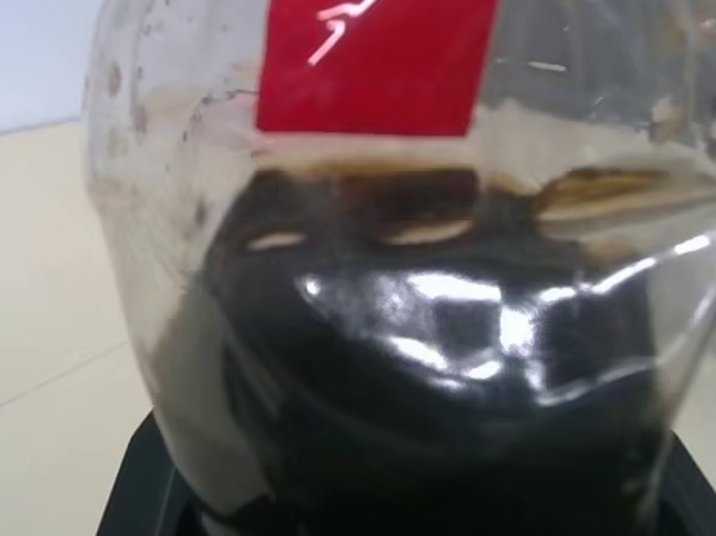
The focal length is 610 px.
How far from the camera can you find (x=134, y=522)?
65mm

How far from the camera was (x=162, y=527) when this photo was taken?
6.3 centimetres

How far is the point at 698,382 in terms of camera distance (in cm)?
29.0

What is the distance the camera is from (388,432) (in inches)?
2.50

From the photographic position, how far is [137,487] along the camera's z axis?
0.220 ft

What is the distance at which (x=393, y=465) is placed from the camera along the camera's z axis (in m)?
0.062

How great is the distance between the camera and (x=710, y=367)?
0.300m

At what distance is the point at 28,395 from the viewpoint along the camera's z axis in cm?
26.7

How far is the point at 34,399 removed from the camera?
0.264 meters
